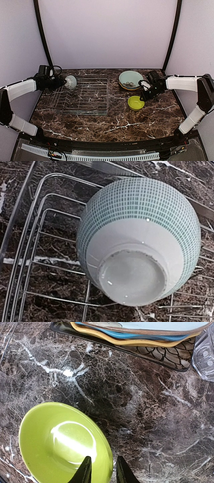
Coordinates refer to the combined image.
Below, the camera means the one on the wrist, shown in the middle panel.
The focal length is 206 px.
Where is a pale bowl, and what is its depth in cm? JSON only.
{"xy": [138, 239], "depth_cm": 12.7}
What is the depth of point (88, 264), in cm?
14.6
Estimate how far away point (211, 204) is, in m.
0.37
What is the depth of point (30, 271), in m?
0.21
